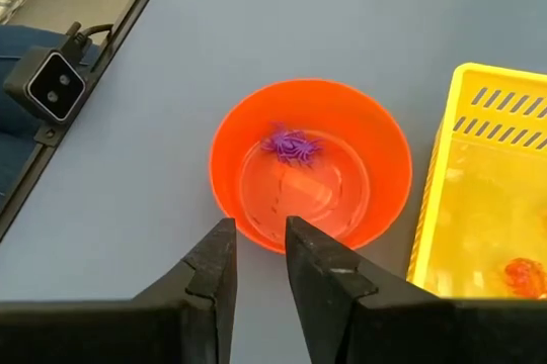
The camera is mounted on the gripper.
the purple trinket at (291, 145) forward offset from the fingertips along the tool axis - 140 mm.
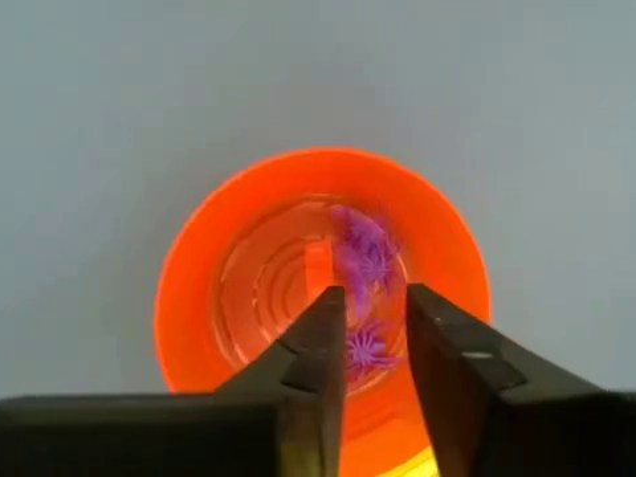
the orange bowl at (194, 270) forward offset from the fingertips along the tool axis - 51 mm.
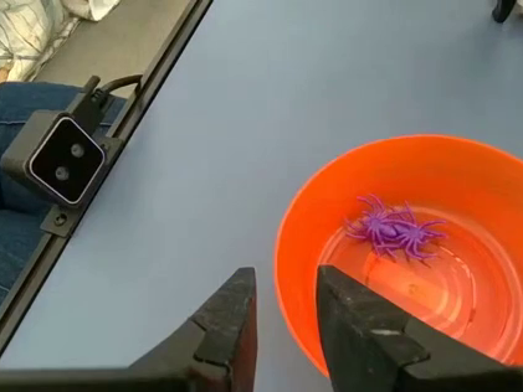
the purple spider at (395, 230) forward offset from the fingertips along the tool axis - 91 mm.
